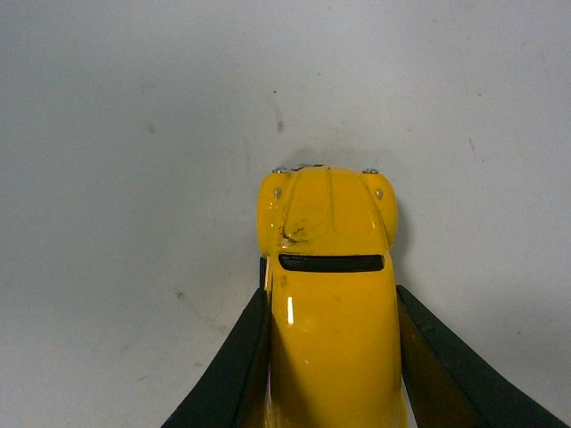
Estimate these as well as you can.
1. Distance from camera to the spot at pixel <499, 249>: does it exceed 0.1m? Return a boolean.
true
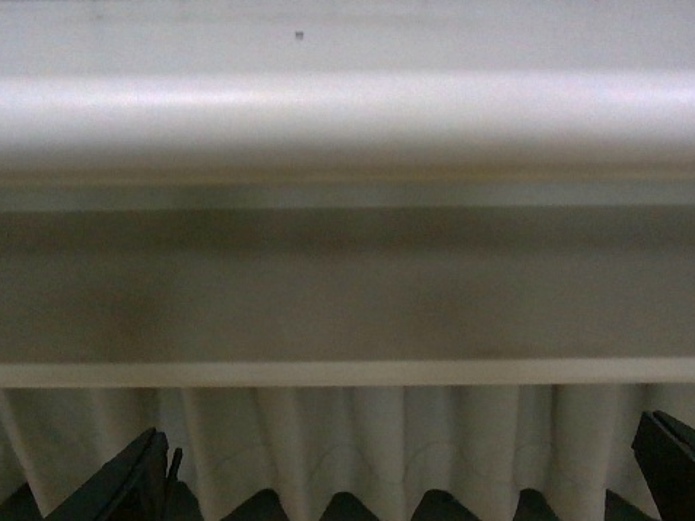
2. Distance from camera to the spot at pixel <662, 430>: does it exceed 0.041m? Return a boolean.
true
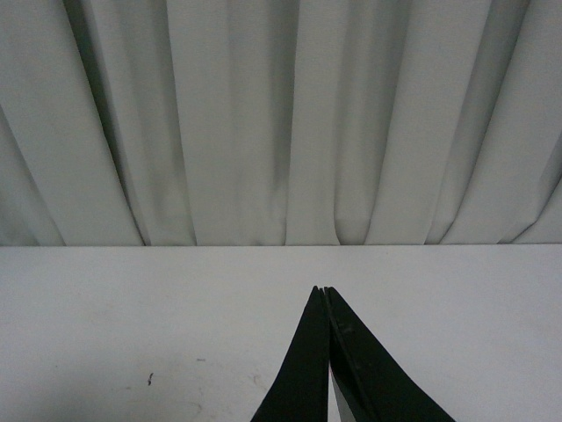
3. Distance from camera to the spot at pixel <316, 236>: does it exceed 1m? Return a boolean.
false
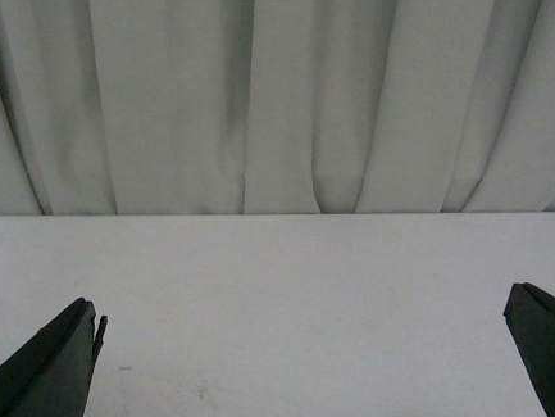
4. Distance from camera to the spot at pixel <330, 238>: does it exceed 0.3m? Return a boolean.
true
